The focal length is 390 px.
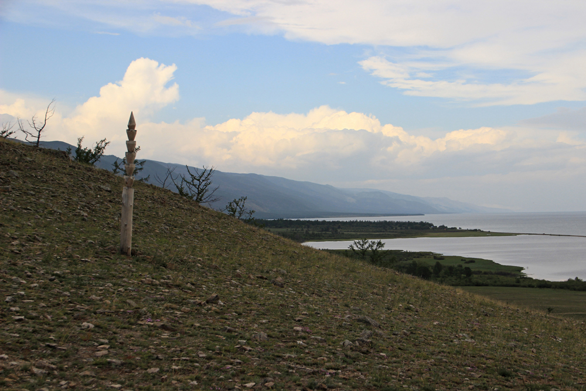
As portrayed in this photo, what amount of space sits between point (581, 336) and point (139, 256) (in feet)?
58.0

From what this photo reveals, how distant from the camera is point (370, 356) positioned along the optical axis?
27.8ft

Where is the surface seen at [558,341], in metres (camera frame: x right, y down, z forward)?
(9.36, 5.14, 13.75)

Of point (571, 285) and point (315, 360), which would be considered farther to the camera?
point (571, 285)

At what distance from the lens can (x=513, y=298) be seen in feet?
116

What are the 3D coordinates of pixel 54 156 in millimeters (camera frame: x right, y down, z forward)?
(-15406, -2533, 25188)

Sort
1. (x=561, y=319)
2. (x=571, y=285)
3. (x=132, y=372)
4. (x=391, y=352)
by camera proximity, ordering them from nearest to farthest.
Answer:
(x=132, y=372), (x=391, y=352), (x=561, y=319), (x=571, y=285)

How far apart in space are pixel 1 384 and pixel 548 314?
85.0 feet

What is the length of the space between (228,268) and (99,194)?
9.83m

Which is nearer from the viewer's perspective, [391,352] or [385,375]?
[385,375]

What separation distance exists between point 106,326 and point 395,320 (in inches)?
343

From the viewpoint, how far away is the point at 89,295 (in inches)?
360

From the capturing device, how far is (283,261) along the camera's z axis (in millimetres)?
19766

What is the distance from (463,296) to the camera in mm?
22297

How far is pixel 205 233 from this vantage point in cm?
2144

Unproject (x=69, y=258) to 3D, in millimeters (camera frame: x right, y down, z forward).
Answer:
(-6585, 1864, 11500)

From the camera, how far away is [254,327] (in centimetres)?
929

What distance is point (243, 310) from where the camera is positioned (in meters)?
10.6

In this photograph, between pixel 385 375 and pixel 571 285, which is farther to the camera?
pixel 571 285

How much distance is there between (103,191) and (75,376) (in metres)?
17.8

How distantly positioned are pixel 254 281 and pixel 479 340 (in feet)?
24.9

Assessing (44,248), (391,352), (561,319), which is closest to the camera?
(391,352)

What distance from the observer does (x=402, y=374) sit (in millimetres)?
7551
